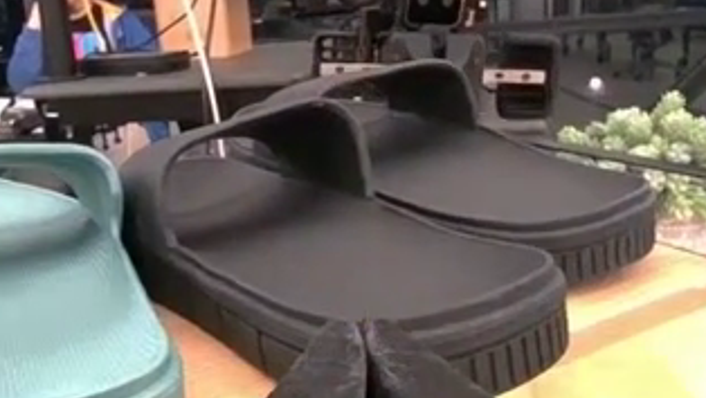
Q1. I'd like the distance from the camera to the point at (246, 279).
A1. 24.0 cm or so.

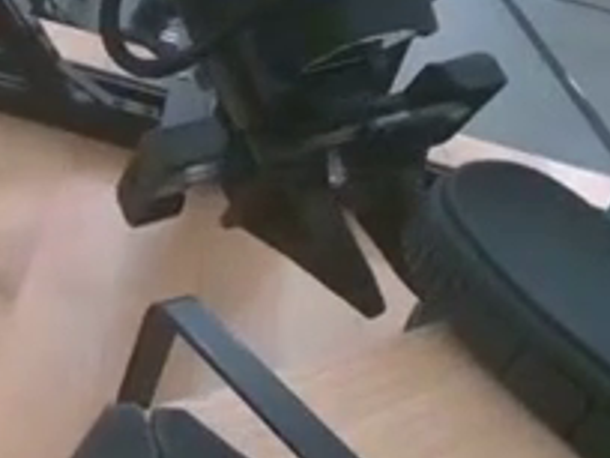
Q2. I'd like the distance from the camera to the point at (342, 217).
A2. 43.0 cm or so.

